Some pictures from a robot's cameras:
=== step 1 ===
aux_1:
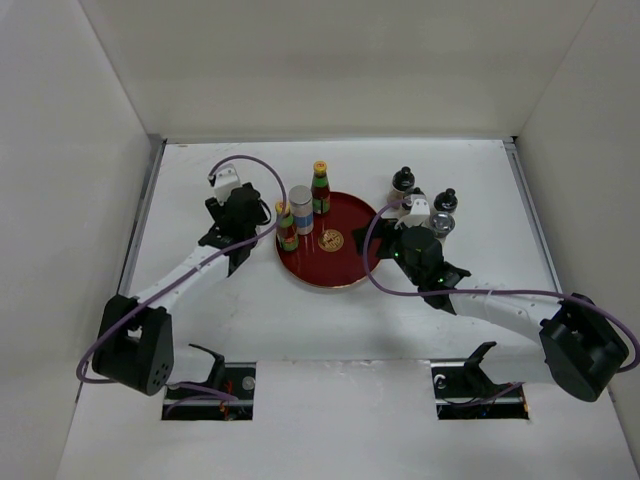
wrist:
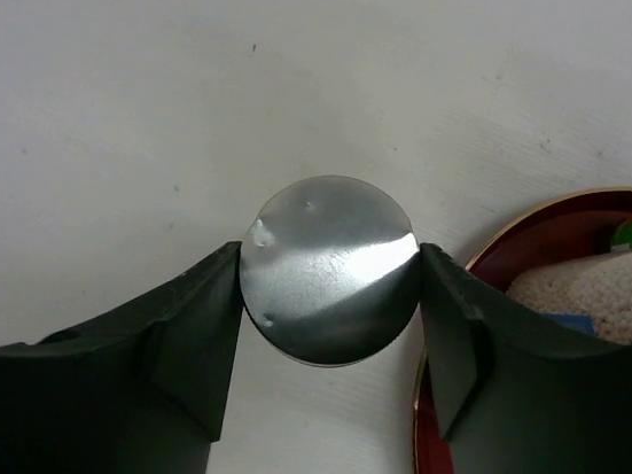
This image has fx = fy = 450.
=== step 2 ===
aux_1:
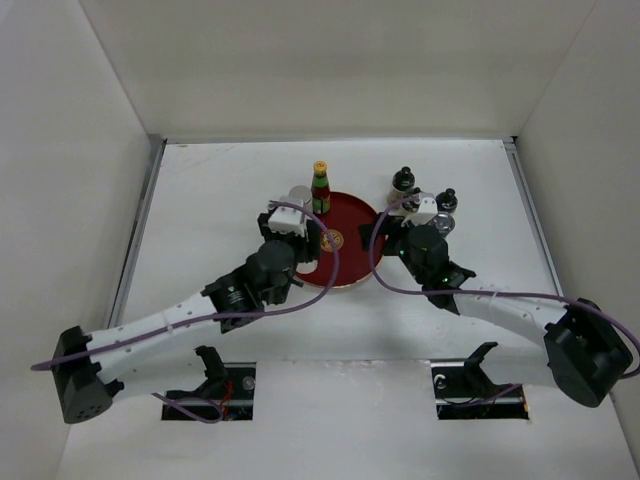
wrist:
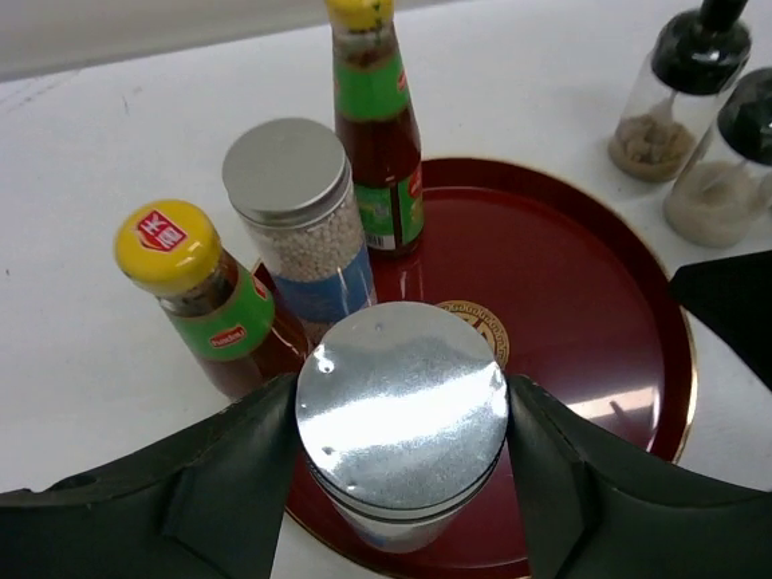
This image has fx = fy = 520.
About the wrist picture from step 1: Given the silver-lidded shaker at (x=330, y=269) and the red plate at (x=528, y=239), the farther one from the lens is the red plate.
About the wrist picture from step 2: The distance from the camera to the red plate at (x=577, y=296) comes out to 37.3 centimetres.
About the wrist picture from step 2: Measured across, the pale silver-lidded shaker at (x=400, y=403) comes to 5.8 centimetres.
